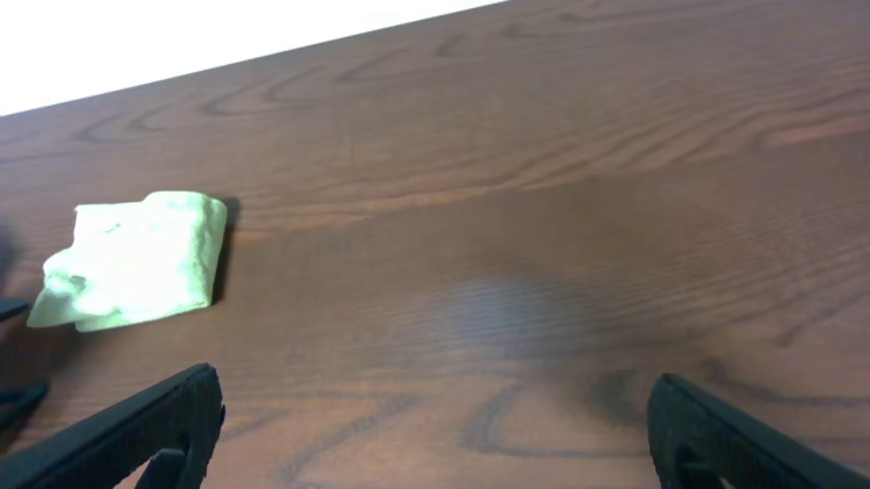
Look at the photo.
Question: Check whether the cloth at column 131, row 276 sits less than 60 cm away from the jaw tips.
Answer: yes

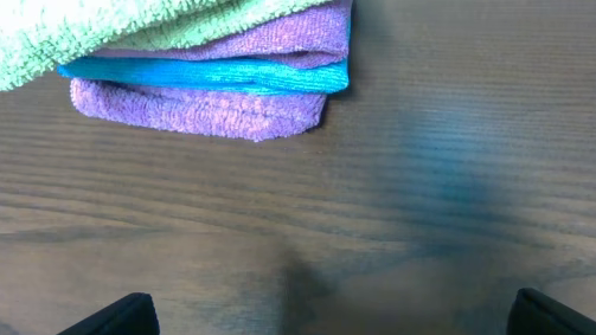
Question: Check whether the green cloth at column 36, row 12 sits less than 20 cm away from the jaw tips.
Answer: yes

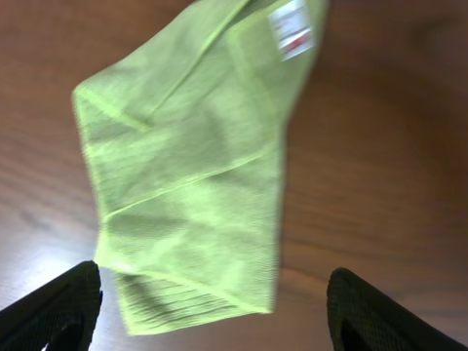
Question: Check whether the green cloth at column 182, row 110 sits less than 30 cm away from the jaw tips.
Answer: yes

